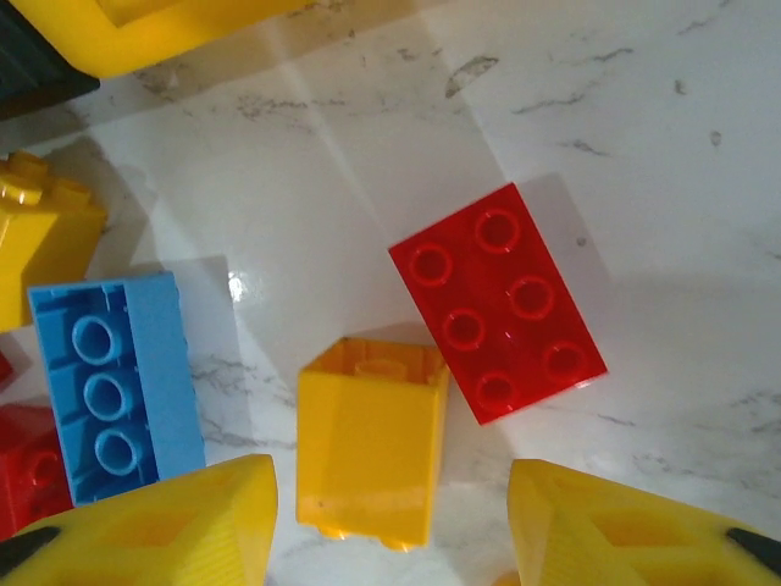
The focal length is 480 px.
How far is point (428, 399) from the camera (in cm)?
10.3
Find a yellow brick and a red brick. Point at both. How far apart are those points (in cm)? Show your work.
Yellow brick: at (374, 440), depth: about 10.6 cm
Red brick: at (497, 321), depth: about 10.7 cm
Difference across the image: about 3.8 cm
Depth difference = 10.7 - 10.6 = 0.1 cm
Distance = sqrt(difference across the image^2 + depth difference^2) = sqrt(3.8^2 + 0.1^2) = 3.8 cm
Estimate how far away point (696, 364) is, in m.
0.119
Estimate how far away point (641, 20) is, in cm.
11.0
